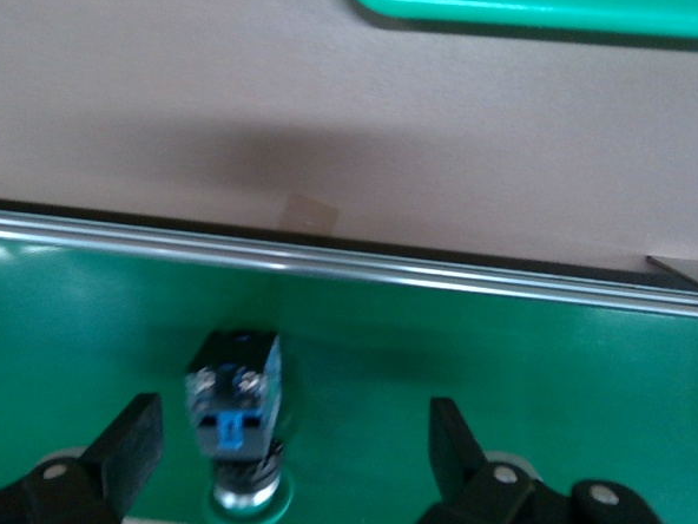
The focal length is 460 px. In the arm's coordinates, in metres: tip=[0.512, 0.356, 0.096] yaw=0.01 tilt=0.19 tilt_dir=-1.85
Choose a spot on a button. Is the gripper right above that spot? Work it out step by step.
Button: pixel (232, 417)
Where the gripper would land: (308, 356)
Gap right in the picture ≈ -0.027 m
Gap up in the picture ≈ -0.011 m
Picture right, in the arm's axes = (cos(yaw), sin(yaw)) = (cos(0.01), sin(0.01)) = (1.000, 0.010)
Picture up, in the arm's axes = (-sin(yaw), cos(yaw)) = (-0.010, 1.000)
Move = gap right × picture right + gap up × picture up = -0.027 × (1.000, 0.010) + (-0.011) × (-0.010, 1.000) = (-0.027, -0.011) m
Target = tip + move = (0.512, 0.356) + (-0.027, -0.011) = (0.485, 0.345) m
Distance to move = √((-0.027)² + (-0.011)²) = 0.029 m
Lined up (within 0.02 m)? 0.029 ≥ 0.02, so no
